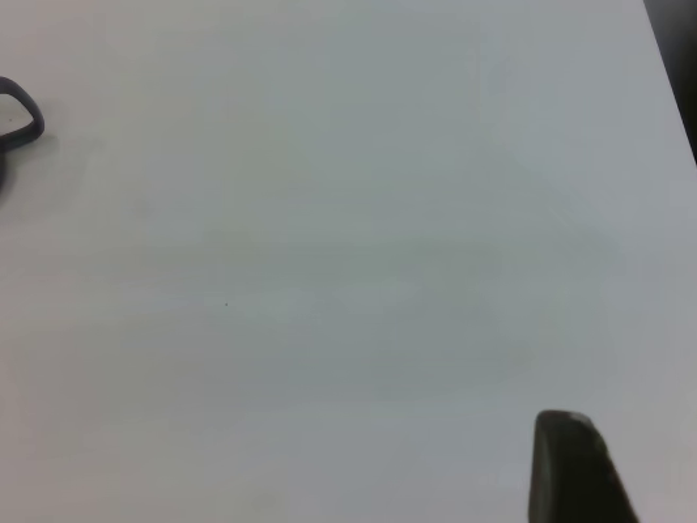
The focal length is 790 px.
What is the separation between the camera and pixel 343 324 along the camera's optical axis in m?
0.517

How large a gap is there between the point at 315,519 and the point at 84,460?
0.466ft

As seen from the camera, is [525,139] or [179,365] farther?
[525,139]

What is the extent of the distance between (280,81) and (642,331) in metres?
0.327

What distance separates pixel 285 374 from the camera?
1.643ft

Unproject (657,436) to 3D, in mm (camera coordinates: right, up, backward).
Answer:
(182, -103, -472)

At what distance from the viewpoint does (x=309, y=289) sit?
0.531 m

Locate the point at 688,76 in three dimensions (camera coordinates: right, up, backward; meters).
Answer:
(0.440, 0.240, -1.027)

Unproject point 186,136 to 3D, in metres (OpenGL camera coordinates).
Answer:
(-0.122, 0.094, -0.600)

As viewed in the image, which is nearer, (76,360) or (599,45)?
(76,360)

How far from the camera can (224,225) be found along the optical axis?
1.835 feet

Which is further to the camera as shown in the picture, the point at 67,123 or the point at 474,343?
the point at 67,123

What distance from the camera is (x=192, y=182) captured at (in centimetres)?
57.8

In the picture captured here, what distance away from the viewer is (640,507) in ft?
1.484

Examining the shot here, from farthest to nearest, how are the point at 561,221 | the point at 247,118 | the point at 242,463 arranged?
the point at 247,118 > the point at 561,221 > the point at 242,463

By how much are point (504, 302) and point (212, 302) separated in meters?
0.192

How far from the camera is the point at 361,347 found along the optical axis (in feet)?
1.669

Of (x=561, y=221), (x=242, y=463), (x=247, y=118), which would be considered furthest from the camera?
(x=247, y=118)

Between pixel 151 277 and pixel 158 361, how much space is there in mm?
62

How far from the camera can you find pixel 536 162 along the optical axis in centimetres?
57.7

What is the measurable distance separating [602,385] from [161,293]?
28.9 cm

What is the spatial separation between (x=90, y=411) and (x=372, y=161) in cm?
25.6

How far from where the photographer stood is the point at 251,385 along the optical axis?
1.634 ft
